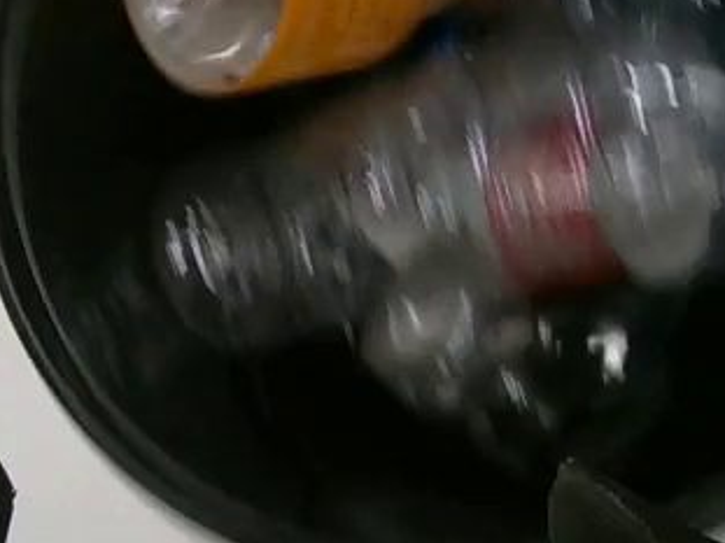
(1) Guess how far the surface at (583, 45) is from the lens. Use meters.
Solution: 0.265 m, roughly.
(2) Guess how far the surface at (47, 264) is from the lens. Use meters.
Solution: 0.236 m, roughly.
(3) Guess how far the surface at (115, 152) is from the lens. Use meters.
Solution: 0.264 m, roughly.
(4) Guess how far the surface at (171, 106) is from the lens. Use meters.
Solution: 0.280 m, roughly.
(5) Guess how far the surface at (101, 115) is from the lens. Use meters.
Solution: 0.257 m, roughly.
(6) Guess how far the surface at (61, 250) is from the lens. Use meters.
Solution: 0.243 m, roughly.
